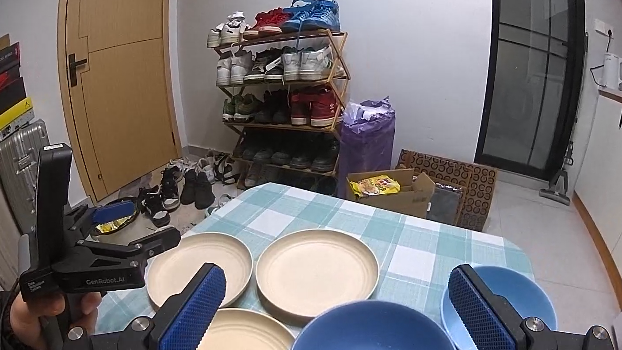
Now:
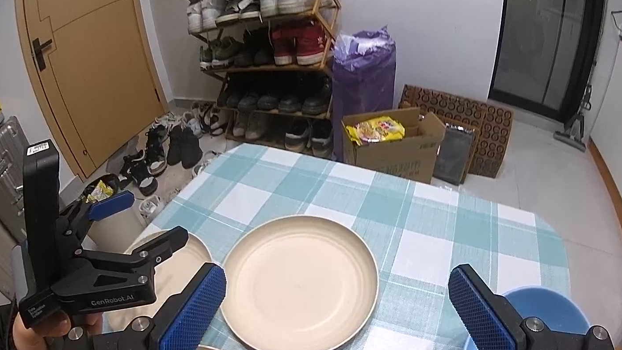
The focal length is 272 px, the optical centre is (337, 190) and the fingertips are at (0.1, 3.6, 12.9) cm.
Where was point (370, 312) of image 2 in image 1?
[371, 294]
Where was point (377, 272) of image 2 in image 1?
[378, 270]
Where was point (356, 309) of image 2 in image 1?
[362, 292]
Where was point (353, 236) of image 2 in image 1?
[361, 245]
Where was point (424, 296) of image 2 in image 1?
[413, 287]
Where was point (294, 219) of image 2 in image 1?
[314, 231]
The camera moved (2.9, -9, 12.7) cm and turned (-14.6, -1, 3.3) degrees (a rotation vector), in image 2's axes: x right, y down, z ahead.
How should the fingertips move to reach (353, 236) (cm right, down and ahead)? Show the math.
Match in image 1: (361, 245)
Lens distortion: small
Without the rotation = (361, 245) rotated by (14.6, 1, -3.3) degrees = (366, 173)
Shift in y = 173 - 236 = -63 px
Pixels from centre = 173 - 190 = -17 px
Depth = (focal length × move down - pixels from centre × move ahead) / shift = (272 × (-9) - (-17) × 12.7) / (-63) = (-2448 - (-215.9)) / (-63) = -2232.1 / (-63) = 35.4 cm
Right of the camera = (x - centre x) × depth / focal length = (353 - 337) × 35.4 / 272 = 2.1 cm
Down from the camera = (y - centre y) × depth / focal length = (236 - 190) × 35.4 / 272 = 6.0 cm
Offset = (right, down, depth) - fingertips = (2.1, 6.0, 35.4) - (0.1, 3.6, 12.9) = (2.0, 2.4, 22.5) cm
Between the fingers? no
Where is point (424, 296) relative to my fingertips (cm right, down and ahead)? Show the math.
Match in image 1: (413, 287)
Lens distortion: significant, but it mostly cancels in the depth
Without the rotation = (413, 287) rotated by (14.6, 1, -3.3) degrees = (417, 210)
Shift in y = 210 - 296 = -86 px
Pixels from centre = 210 - 190 = 20 px
Depth = (focal length × move down - pixels from centre × move ahead) / shift = (272 × (-9) - 20 × 12.7) / (-86) = (-2448 - 254) / (-86) = -2702 / (-86) = 31.4 cm
Right of the camera ≈ 11.0 cm
Down from the camera ≈ 13.3 cm
Offset = (right, down, depth) - fingertips = (11.0, 13.3, 31.4) - (0.1, 3.6, 12.9) = (10.9, 9.7, 18.5) cm
Between the fingers? no
